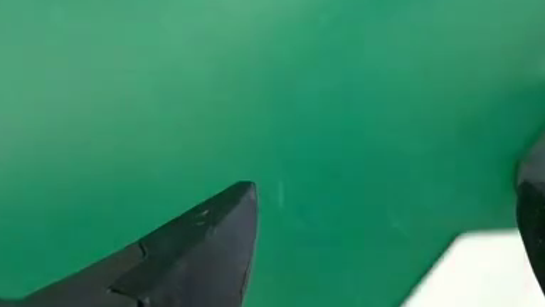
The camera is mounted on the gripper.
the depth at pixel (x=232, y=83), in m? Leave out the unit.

0.221

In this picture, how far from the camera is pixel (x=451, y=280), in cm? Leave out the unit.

25.3

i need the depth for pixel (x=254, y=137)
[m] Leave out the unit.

0.225

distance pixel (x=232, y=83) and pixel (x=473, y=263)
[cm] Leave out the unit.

16.8

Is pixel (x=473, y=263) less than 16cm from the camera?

no

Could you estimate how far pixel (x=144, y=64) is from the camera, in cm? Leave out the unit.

20.3

